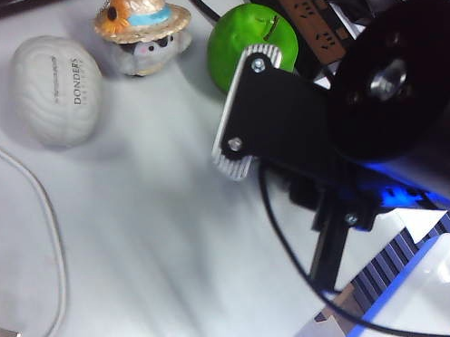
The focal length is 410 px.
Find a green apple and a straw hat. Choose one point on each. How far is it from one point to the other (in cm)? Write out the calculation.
Green apple: at (251, 24), depth ≈ 35.1 cm
Straw hat: at (134, 15), depth ≈ 30.5 cm
Difference across the image ≈ 8.8 cm
Depth difference = 35.1 - 30.5 = 4.6 cm
Straight-line distance = √(difference across the image² + depth difference²) = √(8.8² + 4.6²) = 9.9 cm
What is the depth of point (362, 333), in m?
0.377
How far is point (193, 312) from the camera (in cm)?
30.3
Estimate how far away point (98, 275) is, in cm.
27.9
